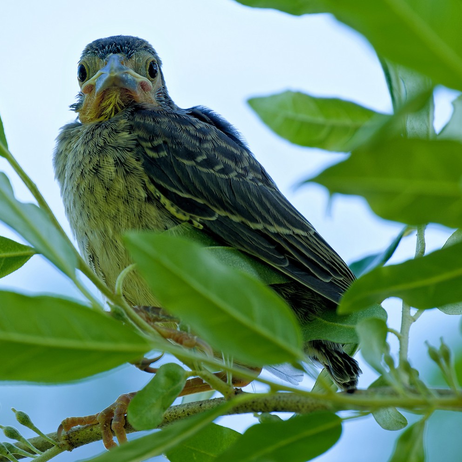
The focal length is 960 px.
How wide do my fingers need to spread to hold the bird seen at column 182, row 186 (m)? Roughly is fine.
0.06 m
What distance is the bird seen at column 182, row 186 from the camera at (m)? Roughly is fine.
0.31 m
